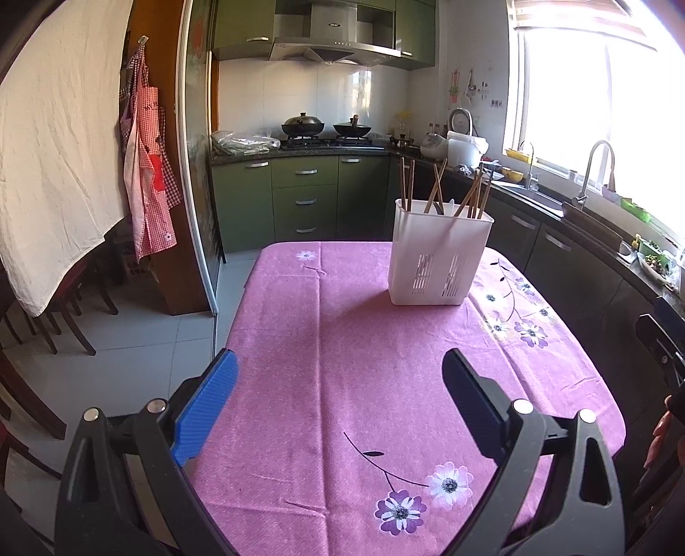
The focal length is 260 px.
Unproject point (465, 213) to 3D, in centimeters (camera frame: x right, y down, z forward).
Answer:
(20.7, -11.1, 38.6)

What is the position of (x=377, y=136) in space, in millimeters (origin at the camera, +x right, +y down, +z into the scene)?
(346, -1320, 2124)

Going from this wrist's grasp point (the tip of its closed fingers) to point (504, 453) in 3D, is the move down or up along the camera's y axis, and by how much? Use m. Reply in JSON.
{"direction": "down", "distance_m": 0.017}

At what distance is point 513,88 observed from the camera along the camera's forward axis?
44.31 inches

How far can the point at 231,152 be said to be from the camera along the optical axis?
1523 millimetres

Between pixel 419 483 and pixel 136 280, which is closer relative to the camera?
pixel 419 483

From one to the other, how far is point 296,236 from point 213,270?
2.299 feet

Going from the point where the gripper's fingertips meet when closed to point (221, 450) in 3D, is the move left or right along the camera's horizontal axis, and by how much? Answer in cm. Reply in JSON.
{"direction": "left", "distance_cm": 12.2}

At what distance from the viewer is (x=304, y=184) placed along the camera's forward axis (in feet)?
5.787

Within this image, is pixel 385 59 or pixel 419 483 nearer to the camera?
pixel 419 483

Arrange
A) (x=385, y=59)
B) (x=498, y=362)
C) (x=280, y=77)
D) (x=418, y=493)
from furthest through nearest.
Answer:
(x=280, y=77)
(x=385, y=59)
(x=498, y=362)
(x=418, y=493)

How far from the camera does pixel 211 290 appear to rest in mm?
1334

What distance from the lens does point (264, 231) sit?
6.170ft

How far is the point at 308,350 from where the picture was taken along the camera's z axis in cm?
34.1

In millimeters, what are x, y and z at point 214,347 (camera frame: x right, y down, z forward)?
(-648, 344, 1225)

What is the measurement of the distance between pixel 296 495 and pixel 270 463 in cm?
4.3

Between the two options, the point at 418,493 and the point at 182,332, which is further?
the point at 182,332

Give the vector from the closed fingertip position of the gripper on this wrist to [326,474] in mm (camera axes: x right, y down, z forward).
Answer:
(-13, 152, 74)

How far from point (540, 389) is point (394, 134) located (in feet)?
7.939

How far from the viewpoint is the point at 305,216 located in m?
1.904

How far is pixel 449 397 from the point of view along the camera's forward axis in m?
0.277

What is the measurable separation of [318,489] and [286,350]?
18.8 cm

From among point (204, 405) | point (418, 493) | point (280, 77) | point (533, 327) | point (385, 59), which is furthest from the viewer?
point (280, 77)

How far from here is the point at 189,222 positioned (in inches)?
42.85

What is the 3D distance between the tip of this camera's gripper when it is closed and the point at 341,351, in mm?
218

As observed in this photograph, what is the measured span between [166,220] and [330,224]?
124.9cm

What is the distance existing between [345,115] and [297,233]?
3.880 ft
